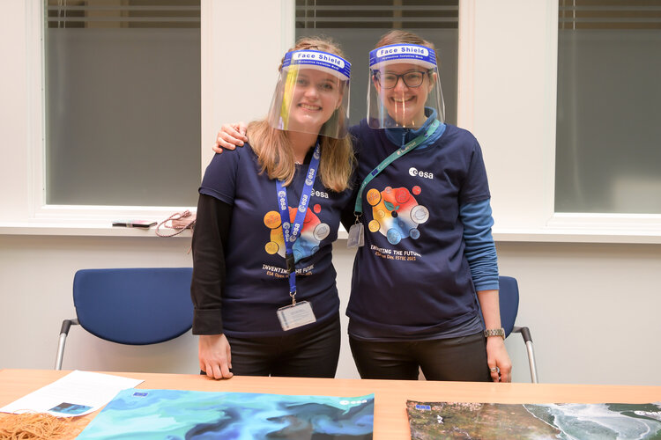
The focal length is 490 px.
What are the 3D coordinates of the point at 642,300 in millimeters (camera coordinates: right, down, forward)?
(1604, 415, 2545)

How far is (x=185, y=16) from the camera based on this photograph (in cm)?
276

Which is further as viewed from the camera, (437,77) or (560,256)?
(560,256)

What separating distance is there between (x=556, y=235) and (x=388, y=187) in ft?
4.57

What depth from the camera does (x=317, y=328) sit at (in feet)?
4.70

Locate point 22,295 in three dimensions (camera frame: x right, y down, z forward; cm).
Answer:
(-167, 41, 268)

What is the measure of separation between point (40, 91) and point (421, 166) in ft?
7.60

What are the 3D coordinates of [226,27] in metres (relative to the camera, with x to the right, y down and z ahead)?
(-0.53, -0.99, 2.53)

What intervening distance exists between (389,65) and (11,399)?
1.26 meters

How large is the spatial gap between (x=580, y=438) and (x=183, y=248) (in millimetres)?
2115

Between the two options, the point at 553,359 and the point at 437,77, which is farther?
the point at 553,359

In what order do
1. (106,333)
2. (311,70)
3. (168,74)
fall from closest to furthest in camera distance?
1. (311,70)
2. (106,333)
3. (168,74)

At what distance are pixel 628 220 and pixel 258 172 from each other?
221 cm

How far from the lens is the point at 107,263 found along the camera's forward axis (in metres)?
2.64

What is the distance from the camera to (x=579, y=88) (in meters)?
2.68

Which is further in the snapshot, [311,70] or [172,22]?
[172,22]

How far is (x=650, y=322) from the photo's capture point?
2555mm

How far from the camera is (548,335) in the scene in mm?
2568

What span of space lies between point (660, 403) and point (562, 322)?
1523mm

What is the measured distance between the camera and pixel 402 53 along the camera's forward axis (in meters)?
1.38

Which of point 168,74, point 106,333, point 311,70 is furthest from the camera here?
point 168,74

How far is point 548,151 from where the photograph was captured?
2547 mm

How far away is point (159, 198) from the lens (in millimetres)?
2826
